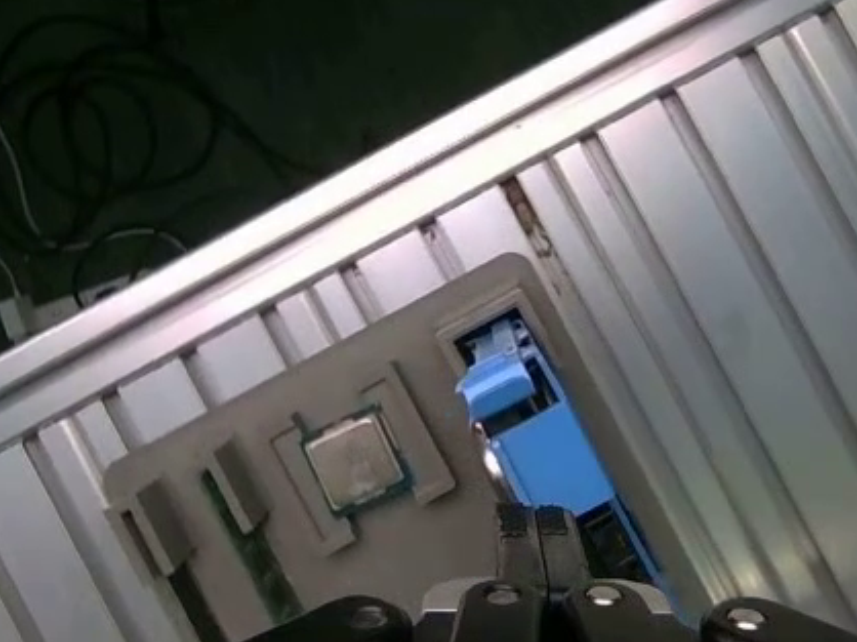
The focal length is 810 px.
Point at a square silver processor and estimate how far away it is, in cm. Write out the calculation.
Position in the image: (351, 456)
Edges: (337, 425), (372, 502)
Apparent size = √((372 − 337)² + (502 − 425)²) = 85 px
Physical size ≈ 3.5 cm
Distance from the camera = focal length × physical size / apparent size = 810 × 3.5 / 85 = 33.4 cm
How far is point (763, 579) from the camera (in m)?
0.353
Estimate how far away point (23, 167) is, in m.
1.213
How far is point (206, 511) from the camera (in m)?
0.323
